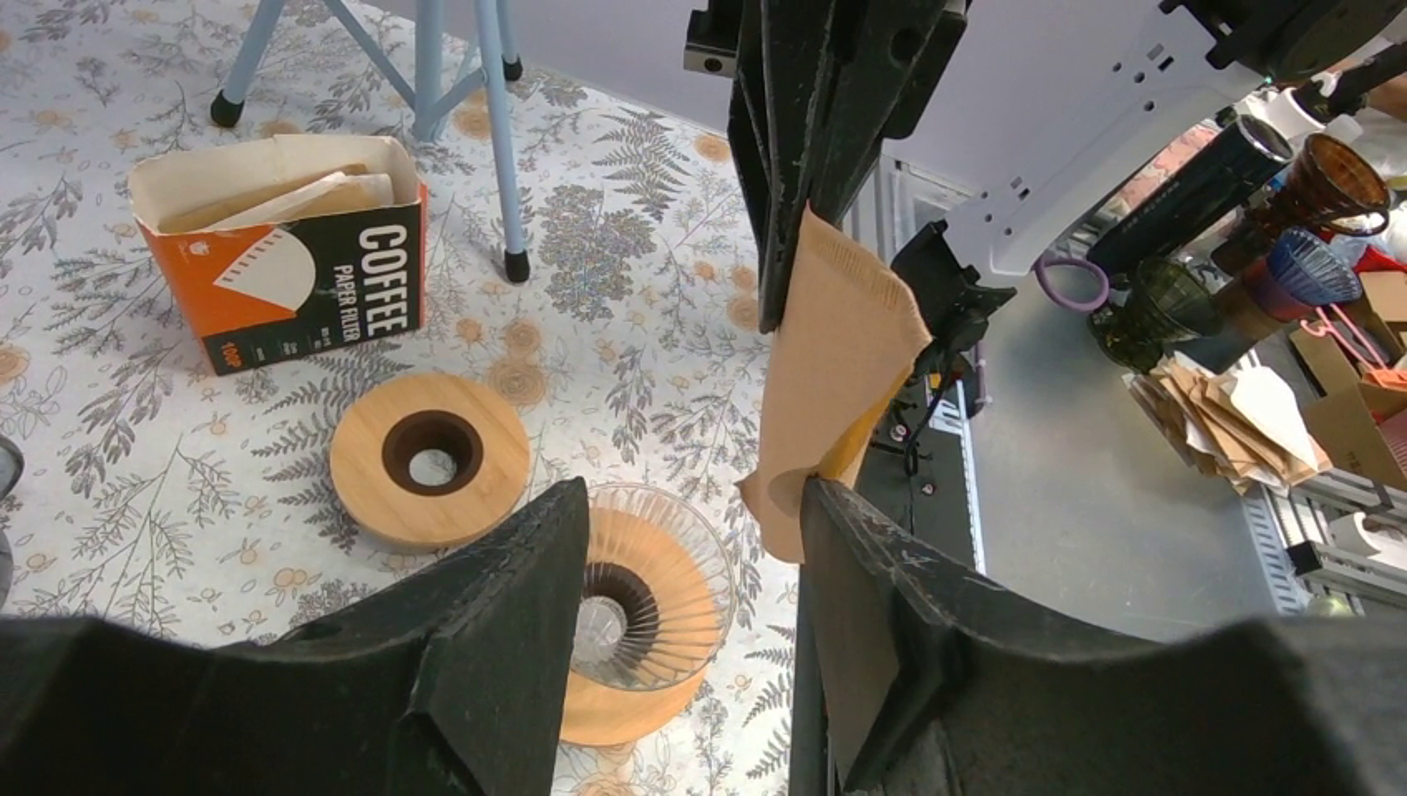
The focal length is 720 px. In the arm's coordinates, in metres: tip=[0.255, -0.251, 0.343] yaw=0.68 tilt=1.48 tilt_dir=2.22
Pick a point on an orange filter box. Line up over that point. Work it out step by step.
Orange filter box: pixel (307, 249)
Spot straight below the gripper: (526, 746)
Error right in the image ≈ -0.170 m
Error up in the image ≈ 0.235 m
Image right, in the arm's axes = (cos(yaw), sin(yaw)) = (cos(0.68), sin(0.68)) = (0.778, 0.629)
Image up, in the arm's axes = (-sin(yaw), cos(yaw)) = (-0.629, 0.778)
Move = error right * image right + error up * image up = -0.170 * (0.778, 0.629) + 0.235 * (-0.629, 0.778) = (-0.280, 0.076) m
Target = tip + move = (0.255, -0.251) + (-0.280, 0.076) = (-0.025, -0.175) m
Length of the move = sqrt((-0.280)^2 + 0.076^2) = 0.290 m
Lined up before the move (within 0.02 m)? 0.290 >= 0.02, so no
